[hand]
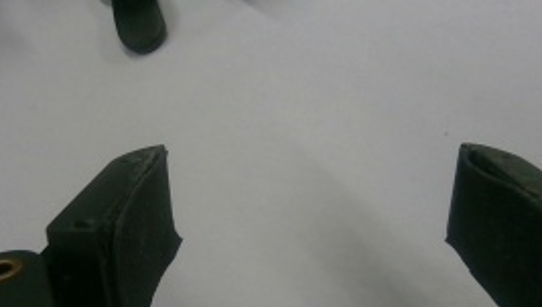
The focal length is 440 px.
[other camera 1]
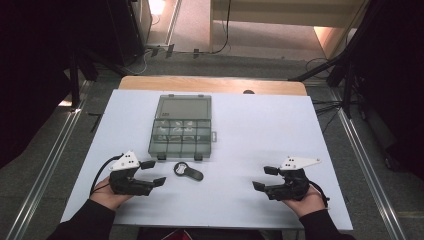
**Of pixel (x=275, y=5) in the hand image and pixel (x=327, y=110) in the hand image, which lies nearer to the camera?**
pixel (x=327, y=110) in the hand image

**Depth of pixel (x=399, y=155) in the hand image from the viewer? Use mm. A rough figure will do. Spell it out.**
one hundred sixty-six millimetres

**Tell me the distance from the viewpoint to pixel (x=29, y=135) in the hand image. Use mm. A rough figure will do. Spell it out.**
two hundred thirty millimetres

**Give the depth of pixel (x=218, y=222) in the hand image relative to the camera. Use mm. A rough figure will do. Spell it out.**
one hundred seventy millimetres

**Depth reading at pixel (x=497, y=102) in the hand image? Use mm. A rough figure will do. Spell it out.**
one hundred sixty-nine millimetres

